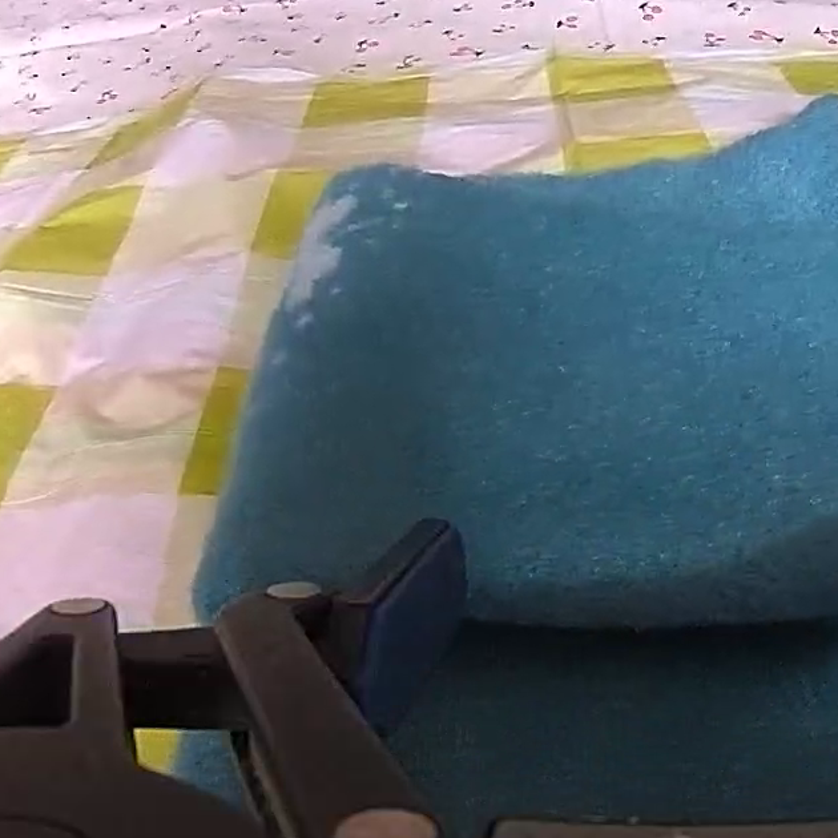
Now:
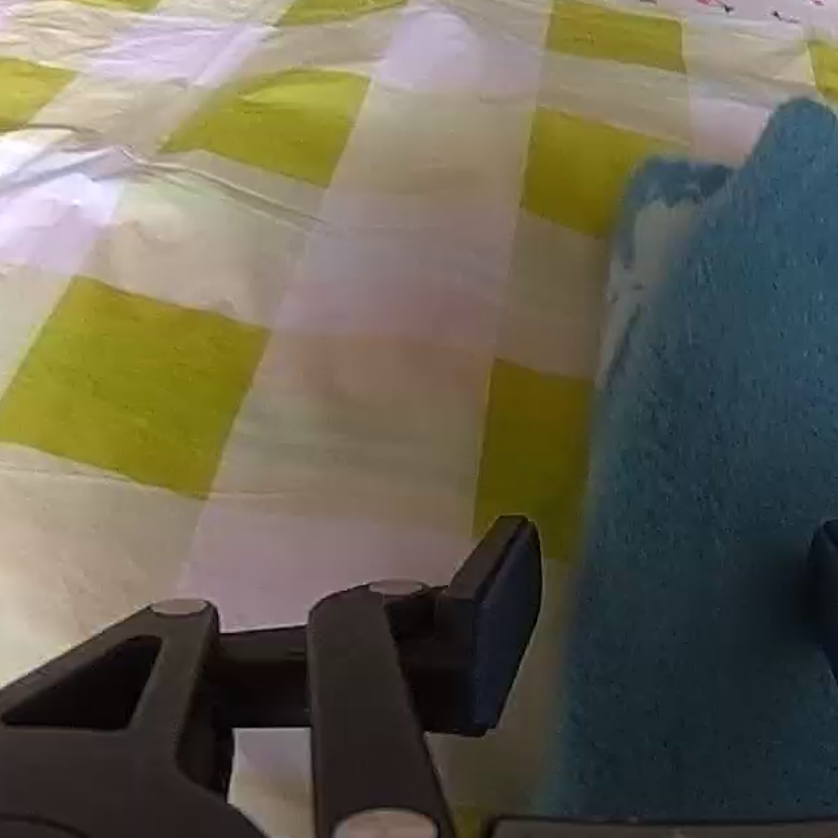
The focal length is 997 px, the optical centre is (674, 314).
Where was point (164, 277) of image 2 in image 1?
out of view
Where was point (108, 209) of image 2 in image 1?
out of view
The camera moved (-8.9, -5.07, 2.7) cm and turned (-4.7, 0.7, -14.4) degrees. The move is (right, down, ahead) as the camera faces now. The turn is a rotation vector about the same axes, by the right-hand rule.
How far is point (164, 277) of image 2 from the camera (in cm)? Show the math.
Match in image 1: out of view, so can't triangulate
Depth ≈ 22.7 cm
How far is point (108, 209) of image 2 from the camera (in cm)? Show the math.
Match in image 1: out of view, so can't triangulate
Depth ≈ 23.8 cm
